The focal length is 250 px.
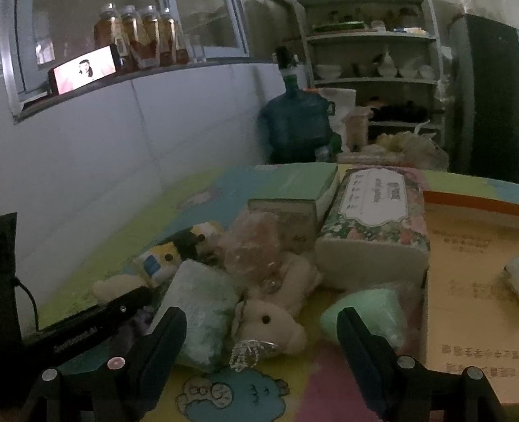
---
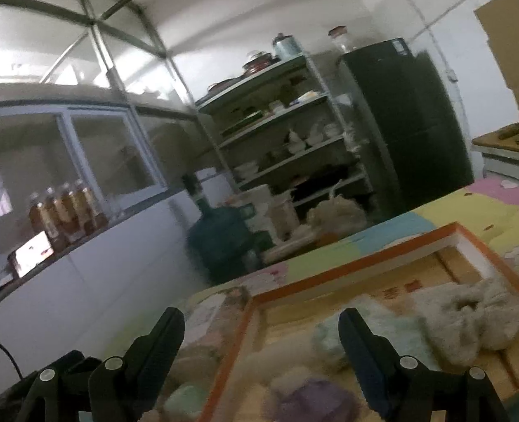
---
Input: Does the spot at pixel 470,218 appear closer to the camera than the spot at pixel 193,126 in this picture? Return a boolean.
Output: True
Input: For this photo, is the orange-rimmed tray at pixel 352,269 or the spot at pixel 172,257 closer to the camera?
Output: That would be the orange-rimmed tray at pixel 352,269.
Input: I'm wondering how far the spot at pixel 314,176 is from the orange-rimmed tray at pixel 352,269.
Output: It's about 1.750 meters.
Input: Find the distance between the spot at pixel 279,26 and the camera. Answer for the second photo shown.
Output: 1.925 meters from the camera.
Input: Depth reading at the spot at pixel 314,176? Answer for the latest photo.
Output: I'd say 1.977 meters.
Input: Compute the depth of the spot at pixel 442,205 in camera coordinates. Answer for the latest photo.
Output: Maybe 0.363 meters.
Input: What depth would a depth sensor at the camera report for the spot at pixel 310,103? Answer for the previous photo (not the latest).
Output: The depth is 0.883 meters.
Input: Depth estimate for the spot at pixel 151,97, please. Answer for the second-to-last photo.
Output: I'd estimate 0.480 meters.
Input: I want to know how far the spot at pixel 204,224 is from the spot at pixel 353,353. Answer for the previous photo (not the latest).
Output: Roughly 0.229 meters.
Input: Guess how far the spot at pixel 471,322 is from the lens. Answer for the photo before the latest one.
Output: I'd estimate 0.124 meters.
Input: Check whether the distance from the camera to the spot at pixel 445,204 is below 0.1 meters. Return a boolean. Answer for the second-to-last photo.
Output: False
